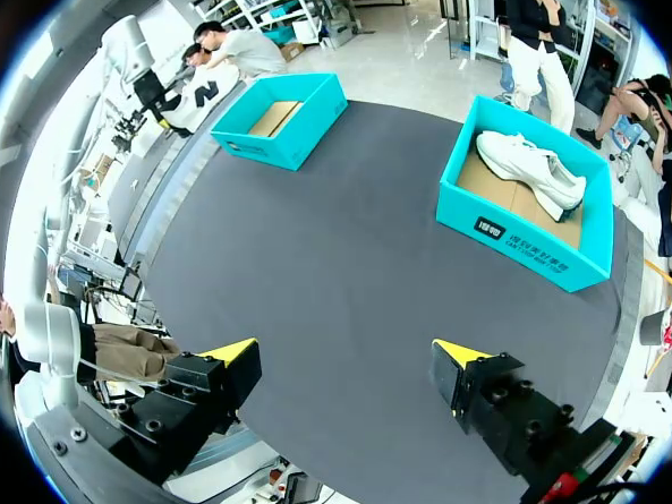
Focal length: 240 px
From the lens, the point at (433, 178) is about 504mm away.
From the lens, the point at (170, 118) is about 454mm away.
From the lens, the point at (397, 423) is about 369mm away.
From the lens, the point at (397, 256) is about 477mm away.
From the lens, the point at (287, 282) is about 540mm away.
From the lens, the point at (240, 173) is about 730mm away.
